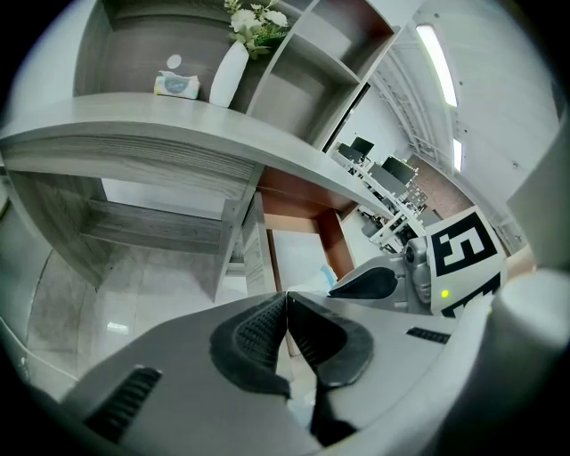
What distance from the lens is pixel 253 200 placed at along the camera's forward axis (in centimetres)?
18.8

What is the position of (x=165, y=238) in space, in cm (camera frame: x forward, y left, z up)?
(40.0, 44.3, -3.6)

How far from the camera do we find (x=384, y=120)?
260.1 cm

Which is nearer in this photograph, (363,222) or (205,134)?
(205,134)

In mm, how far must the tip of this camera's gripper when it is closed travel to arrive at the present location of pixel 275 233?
125

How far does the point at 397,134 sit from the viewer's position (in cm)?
290.6

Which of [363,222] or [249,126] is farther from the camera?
[363,222]

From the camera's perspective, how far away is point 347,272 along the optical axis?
24.1 cm

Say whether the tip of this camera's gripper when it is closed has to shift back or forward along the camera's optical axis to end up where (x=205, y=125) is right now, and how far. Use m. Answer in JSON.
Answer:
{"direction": "back", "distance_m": 0.020}

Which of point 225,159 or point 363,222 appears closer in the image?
point 225,159

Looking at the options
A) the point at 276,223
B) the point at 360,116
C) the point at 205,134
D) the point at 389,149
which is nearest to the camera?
the point at 205,134

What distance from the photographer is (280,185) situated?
0.645 feet

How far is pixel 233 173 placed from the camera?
14.9cm

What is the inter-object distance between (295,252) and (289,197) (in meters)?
0.10

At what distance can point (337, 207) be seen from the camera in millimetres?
270

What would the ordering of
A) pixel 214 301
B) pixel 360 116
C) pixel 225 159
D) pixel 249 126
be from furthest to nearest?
pixel 360 116 → pixel 214 301 → pixel 249 126 → pixel 225 159

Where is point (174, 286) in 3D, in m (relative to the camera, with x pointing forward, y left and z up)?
(0.486, 0.510, -0.265)

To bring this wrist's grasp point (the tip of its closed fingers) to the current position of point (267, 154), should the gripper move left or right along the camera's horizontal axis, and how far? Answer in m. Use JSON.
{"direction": "left", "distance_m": 0.023}

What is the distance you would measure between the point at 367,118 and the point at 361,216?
8.591 feet

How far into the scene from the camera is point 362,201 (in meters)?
0.18

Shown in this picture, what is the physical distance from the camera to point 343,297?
0.499ft

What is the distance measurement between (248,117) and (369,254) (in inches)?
82.25

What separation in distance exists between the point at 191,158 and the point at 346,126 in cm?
391.0

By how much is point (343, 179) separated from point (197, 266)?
0.72 meters

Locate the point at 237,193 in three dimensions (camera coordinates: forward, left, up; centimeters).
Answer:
(17.2, 6.5, 4.7)

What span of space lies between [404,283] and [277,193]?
0.21m

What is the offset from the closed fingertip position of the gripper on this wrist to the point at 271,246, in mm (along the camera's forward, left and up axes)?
(104, 31, 25)
